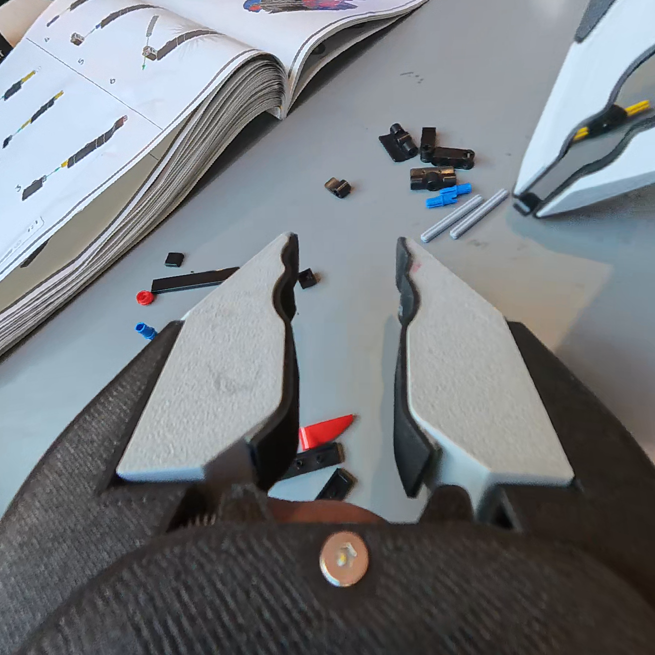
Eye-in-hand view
<question>How far into the scene is the open instruction booklet at pixel [102, 119], counting from the camera, in mm? Just the number.</question>
<answer>230</answer>
<question>Quick check: how far is the grey table at pixel [648, 368] from the black plate at pixel [191, 280], in mm? Just the number.</question>
<answer>210</answer>
<question>quick q: the spot at pixel [591, 556] under 100mm from the cam? Write 1 for yes and 0 for no.</question>
<answer>1</answer>
